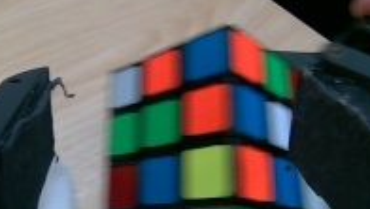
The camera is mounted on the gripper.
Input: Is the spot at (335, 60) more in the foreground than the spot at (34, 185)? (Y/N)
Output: N
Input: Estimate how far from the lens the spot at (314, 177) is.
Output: 3.7 inches
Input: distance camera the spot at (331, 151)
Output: 3.4 inches
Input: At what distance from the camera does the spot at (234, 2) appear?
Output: 18.8 inches
